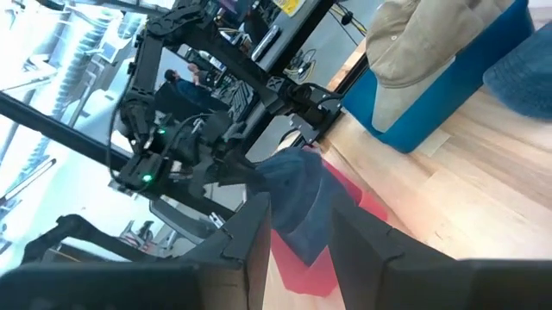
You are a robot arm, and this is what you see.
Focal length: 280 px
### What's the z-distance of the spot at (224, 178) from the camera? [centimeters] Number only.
46.6

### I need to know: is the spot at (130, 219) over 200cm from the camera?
yes

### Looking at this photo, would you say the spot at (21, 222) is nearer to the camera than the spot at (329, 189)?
no

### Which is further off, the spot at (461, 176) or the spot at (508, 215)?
spot at (461, 176)

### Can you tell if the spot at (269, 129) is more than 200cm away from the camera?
no

